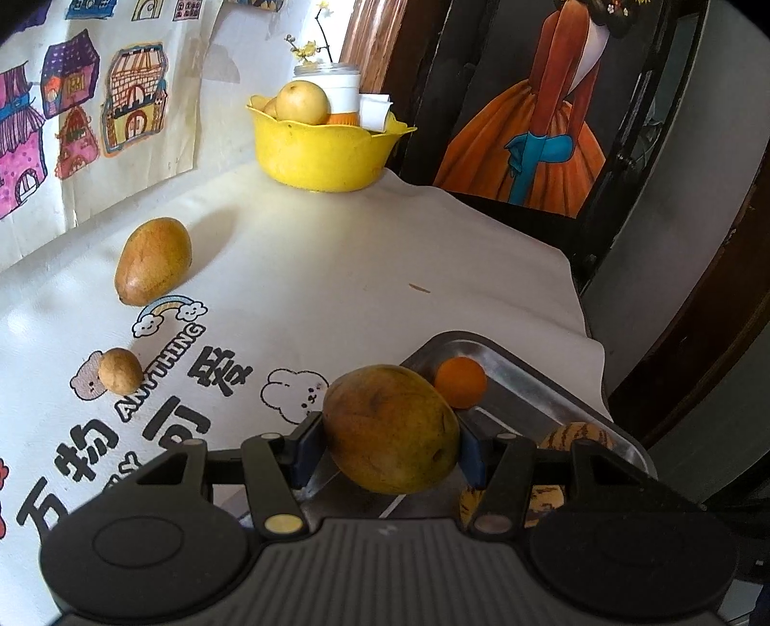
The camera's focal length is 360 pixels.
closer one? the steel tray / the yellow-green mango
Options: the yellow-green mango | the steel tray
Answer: the yellow-green mango
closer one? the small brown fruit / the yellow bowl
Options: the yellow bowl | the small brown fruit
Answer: the small brown fruit
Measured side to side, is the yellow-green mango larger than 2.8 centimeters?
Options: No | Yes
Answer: Yes
